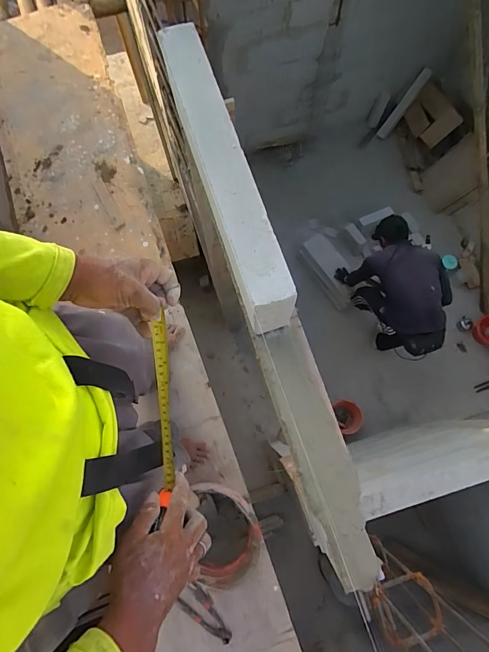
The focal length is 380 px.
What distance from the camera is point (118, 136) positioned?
5.153 feet

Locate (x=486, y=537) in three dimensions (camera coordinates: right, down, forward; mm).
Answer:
(1448, 1269, 2284)

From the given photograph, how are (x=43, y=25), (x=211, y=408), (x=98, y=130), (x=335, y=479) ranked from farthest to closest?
(x=43, y=25) > (x=98, y=130) > (x=211, y=408) > (x=335, y=479)

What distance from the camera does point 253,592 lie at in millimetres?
1070

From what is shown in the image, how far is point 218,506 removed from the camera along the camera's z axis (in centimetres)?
110.8

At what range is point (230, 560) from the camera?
1077 mm

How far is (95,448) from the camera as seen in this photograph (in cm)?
35.4

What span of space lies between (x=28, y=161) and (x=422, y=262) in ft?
6.827

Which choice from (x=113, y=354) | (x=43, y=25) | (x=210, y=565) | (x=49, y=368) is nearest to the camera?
(x=49, y=368)

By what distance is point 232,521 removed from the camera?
1.098 metres

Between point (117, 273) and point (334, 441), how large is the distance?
530 mm

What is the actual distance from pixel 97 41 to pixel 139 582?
212.8 cm

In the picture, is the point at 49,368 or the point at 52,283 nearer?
the point at 49,368

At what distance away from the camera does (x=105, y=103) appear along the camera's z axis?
5.253 ft

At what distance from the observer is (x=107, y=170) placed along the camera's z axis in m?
1.482

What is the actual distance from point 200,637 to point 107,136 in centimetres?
174.9

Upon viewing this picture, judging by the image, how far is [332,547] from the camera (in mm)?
676

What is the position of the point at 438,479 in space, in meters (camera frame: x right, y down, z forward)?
(0.655, 0.518, 1.284)

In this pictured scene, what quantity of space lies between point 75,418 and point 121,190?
1.348m

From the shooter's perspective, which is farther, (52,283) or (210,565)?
(210,565)

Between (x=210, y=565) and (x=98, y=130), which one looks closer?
(x=210, y=565)

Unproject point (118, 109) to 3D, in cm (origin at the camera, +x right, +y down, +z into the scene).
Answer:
(-52.5, -90.5, 159.2)

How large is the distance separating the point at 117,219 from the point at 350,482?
1.203m
